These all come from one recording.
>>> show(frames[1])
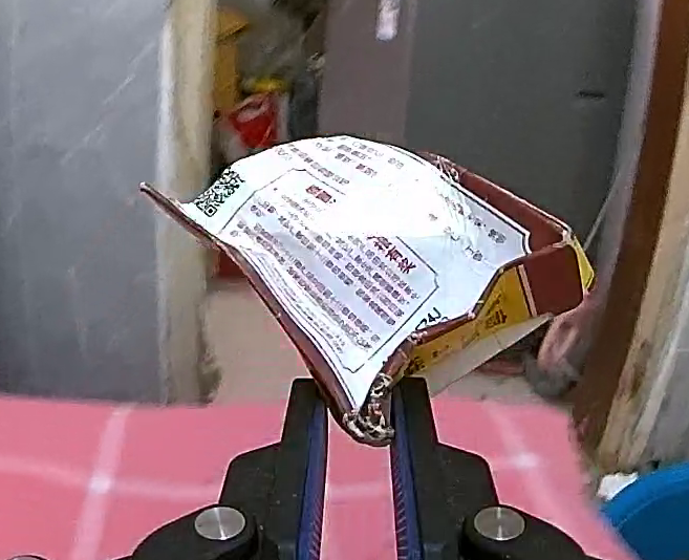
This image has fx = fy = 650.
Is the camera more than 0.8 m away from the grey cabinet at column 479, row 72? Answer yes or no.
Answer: Yes
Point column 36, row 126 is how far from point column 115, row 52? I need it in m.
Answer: I'd say 0.114 m.
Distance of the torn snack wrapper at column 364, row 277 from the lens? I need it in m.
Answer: It's about 0.116 m away.
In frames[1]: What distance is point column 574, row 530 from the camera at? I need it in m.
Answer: Estimated at 0.263 m.
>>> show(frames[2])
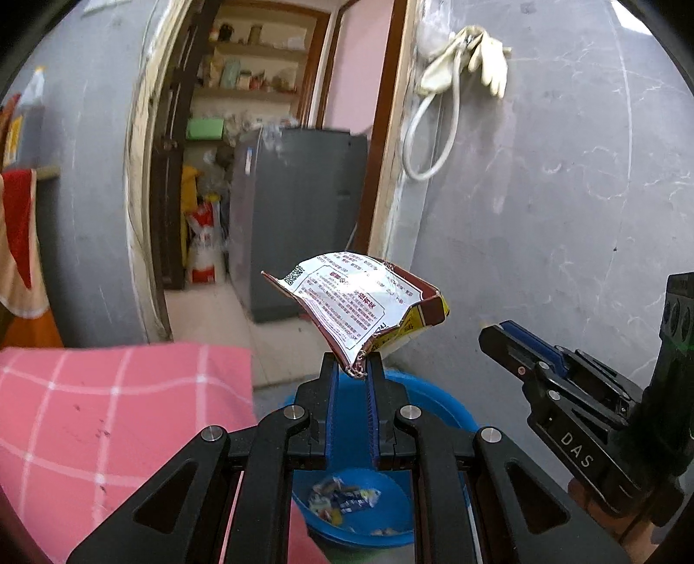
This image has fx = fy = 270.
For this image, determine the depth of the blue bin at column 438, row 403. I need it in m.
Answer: Somewhere near 0.350 m.
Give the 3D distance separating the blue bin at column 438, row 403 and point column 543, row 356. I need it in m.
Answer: They're about 0.262 m apart.
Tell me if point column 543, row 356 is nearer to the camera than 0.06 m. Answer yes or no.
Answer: No
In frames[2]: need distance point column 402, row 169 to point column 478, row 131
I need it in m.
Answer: 0.263 m
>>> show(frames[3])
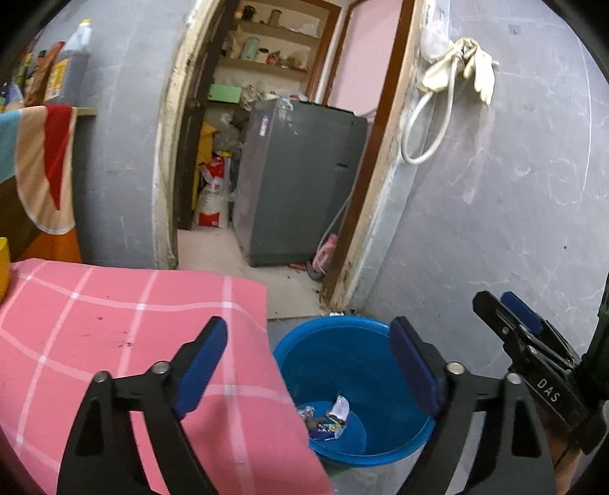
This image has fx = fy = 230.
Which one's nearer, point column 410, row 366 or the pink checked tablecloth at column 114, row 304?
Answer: That's point column 410, row 366.
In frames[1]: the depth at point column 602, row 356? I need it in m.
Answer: 1.048 m or so.
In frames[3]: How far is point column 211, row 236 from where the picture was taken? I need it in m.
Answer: Somewhere near 1.389 m.
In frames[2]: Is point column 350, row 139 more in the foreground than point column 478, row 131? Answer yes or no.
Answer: No
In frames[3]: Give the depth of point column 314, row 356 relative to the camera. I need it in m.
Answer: The depth is 0.409 m.
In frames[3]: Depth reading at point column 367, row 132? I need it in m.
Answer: Estimated at 1.042 m.
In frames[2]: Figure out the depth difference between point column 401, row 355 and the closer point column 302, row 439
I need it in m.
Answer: It's 0.908 m farther away.
